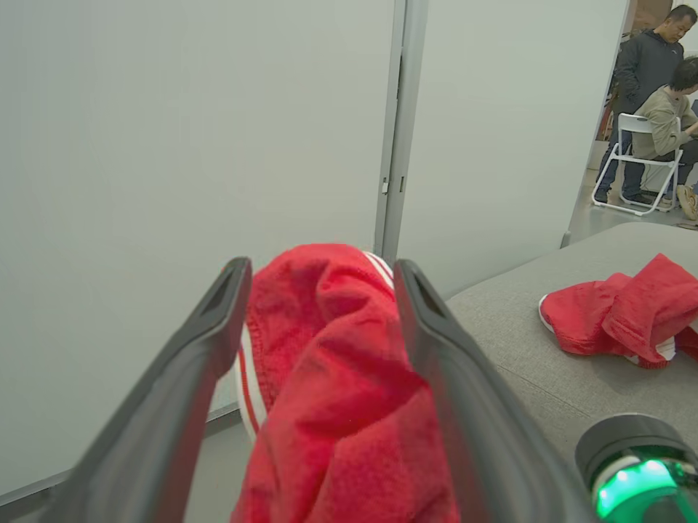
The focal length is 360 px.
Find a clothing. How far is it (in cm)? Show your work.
Location: (662, 110)
Opposite edges: (660, 88), (676, 148)
Span in pixels = √((676 - 660)² + (148 - 88)²) = 62 px
Actual span ≈ 40.2 cm
Distance from the camera = focal length × actual span / span in pixels = 360 × 40.2 / 62 = 233.4 cm
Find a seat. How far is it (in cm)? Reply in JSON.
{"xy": [632, 122], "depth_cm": 234.1}
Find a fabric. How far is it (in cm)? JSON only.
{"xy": [574, 389], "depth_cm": 39.4}
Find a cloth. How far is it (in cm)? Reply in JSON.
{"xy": [651, 314], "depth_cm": 35.0}
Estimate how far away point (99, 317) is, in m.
0.499
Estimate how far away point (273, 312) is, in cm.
14.8
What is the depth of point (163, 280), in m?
0.534
